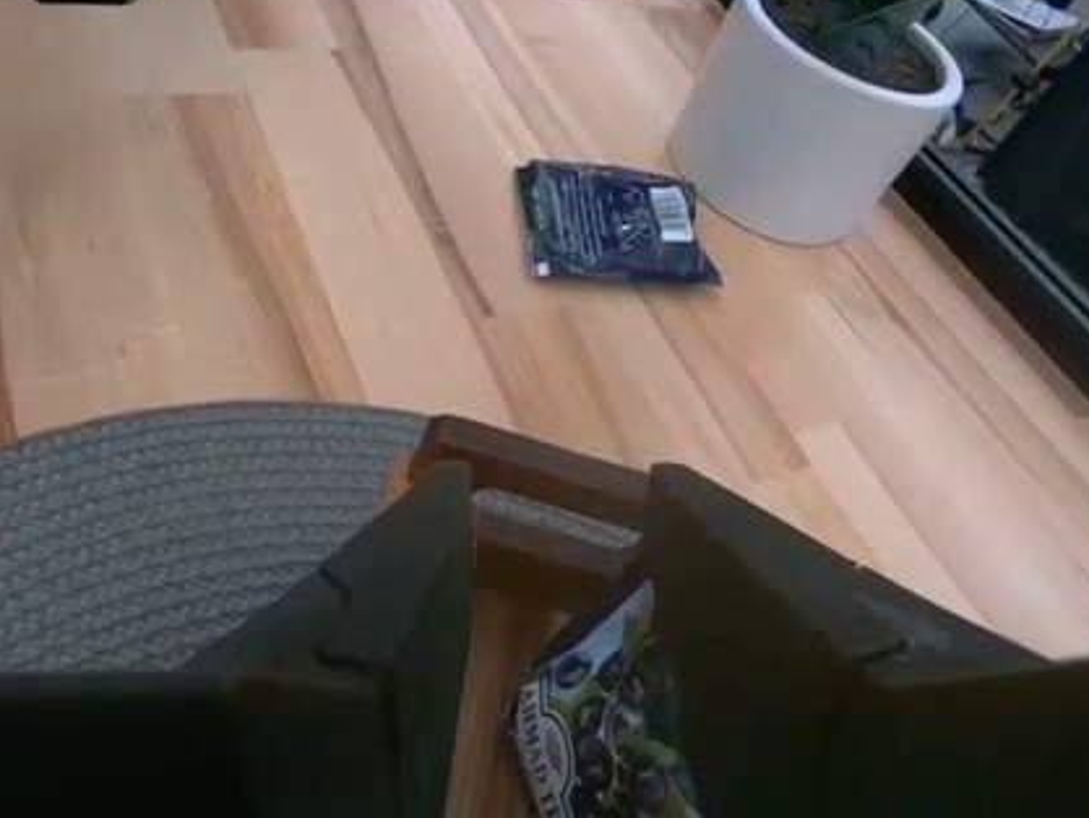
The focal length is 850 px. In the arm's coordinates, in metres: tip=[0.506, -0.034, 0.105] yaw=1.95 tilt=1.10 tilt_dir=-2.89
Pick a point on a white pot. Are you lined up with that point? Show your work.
White pot: at (795, 139)
Going straight down, the gripper lands at: (417, 761)
Offset right in the image ≈ 0.126 m
Offset up in the image ≈ 0.221 m
Image right, in the arm's axes = (cos(yaw), sin(yaw)) = (cos(1.95), sin(1.95)) = (-0.370, 0.929)
Image up, in the arm's axes = (-sin(yaw), cos(yaw)) = (-0.929, -0.370)
Move = offset right × image right + offset up × image up = 0.126 × (-0.370, 0.929) + 0.221 × (-0.929, -0.370) = (-0.252, 0.035) m
Goal = tip + move = (0.506, -0.034) + (-0.252, 0.035) = (0.254, 0.001) m
Length of the move = √((-0.252)² + 0.035²) = 0.254 m
Lined up (within 0.02 m)? 0.254 ≥ 0.02, so no
